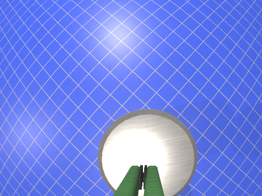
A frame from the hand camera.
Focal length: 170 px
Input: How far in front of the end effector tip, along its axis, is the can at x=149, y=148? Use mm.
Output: 14 millimetres
